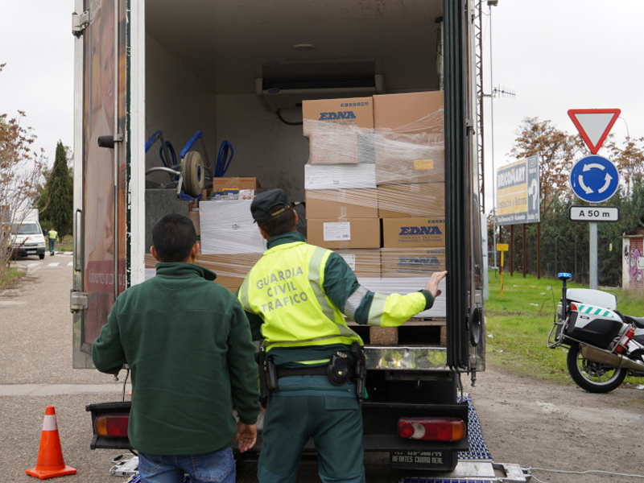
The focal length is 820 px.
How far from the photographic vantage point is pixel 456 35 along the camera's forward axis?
3736 millimetres

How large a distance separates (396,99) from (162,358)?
2.30 metres

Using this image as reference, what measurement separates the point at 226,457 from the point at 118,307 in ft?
2.12

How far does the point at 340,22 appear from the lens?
5733 mm

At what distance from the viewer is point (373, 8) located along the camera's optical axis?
5.36 m

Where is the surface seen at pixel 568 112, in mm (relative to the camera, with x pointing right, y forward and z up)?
(2374, 8086, 1245)

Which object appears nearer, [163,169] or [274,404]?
[274,404]

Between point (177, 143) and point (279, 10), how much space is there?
1.44 meters

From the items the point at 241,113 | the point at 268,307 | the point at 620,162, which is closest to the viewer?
the point at 268,307

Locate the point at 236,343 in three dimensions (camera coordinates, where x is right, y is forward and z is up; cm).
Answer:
(-30, 284, -35)

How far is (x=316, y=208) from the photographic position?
14.7 ft

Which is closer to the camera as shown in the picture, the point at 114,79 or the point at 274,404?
the point at 274,404

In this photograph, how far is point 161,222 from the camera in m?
2.95

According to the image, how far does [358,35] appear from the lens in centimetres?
605

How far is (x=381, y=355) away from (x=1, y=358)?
7.41m

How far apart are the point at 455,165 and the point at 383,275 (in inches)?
38.8

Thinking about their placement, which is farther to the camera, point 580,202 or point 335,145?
point 580,202

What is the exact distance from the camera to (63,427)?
6402 millimetres

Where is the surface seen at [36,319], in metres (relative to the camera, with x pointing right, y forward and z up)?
(-4.93, 14.02, -1.36)

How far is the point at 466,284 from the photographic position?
3.65 metres

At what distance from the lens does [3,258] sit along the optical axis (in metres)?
22.1

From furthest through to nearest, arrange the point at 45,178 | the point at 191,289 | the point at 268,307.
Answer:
the point at 45,178, the point at 268,307, the point at 191,289

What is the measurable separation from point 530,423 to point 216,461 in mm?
4421
